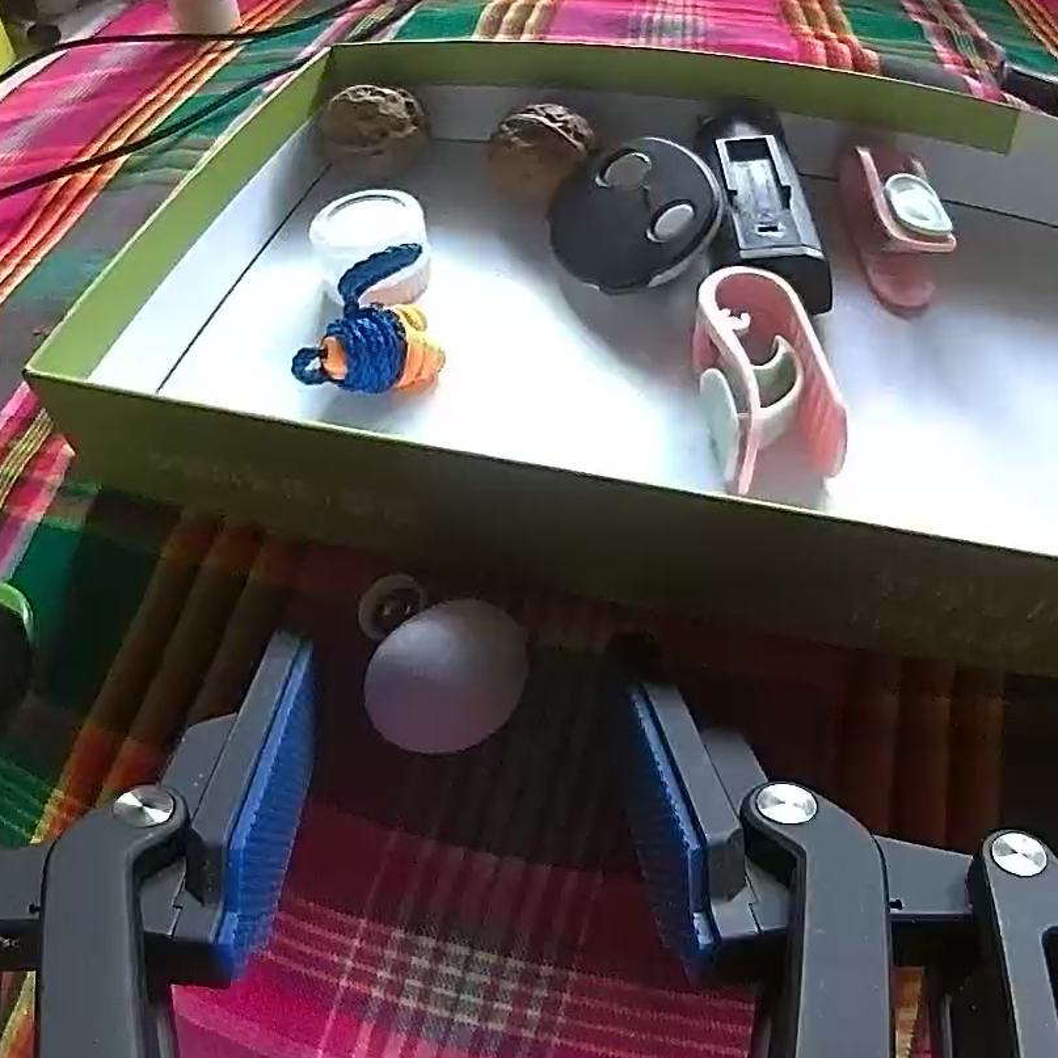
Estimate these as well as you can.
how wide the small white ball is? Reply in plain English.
I'd put it at 2.6 centimeters.
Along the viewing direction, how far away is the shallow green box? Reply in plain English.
About 11.2 centimeters from the camera.
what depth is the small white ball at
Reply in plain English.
Its depth is about 10.9 centimeters.
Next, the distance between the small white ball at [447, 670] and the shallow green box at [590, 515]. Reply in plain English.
About 2.9 centimeters.
